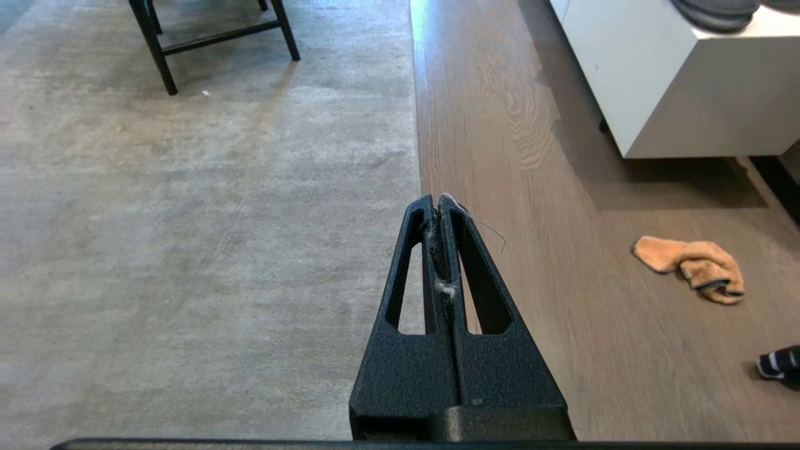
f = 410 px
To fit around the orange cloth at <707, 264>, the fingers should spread 95 mm.
